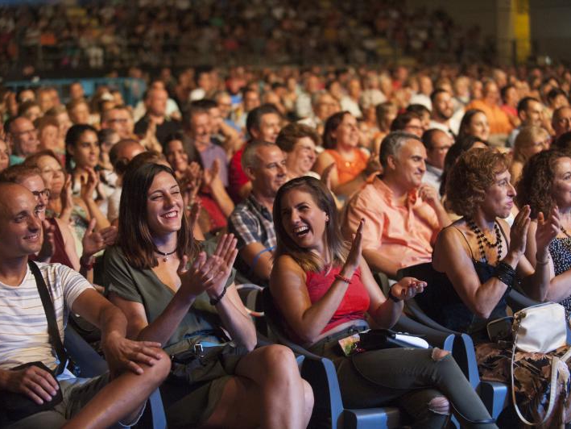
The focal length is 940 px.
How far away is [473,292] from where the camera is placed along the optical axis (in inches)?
140

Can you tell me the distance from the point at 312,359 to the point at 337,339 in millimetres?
240

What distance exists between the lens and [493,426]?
305 centimetres

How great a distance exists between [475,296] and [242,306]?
35.9 inches

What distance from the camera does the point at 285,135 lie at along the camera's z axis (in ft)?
18.3

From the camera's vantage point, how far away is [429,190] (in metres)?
4.64

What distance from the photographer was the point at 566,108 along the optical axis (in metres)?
7.10

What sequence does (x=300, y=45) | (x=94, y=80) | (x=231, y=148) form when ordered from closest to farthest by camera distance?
(x=231, y=148) < (x=94, y=80) < (x=300, y=45)

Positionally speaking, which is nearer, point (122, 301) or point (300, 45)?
point (122, 301)

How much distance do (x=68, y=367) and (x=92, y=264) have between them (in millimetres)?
657

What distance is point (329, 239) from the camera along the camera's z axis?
3.52 metres

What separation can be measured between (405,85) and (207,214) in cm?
790

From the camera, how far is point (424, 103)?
1009 centimetres

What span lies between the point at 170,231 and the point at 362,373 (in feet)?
2.69

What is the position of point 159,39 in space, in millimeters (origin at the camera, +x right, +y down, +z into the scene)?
(-2215, -3074, 16501)

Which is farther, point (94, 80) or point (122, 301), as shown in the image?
point (94, 80)

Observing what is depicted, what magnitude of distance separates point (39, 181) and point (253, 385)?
1.40 m

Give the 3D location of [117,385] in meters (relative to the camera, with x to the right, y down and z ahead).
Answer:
(-0.50, 0.51, 2.77)

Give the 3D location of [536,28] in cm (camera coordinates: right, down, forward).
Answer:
(290, -214, 1080)

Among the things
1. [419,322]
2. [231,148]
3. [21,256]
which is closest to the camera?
[21,256]

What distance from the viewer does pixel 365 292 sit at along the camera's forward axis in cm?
352

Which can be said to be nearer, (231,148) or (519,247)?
(519,247)

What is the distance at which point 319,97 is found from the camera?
9.26 m
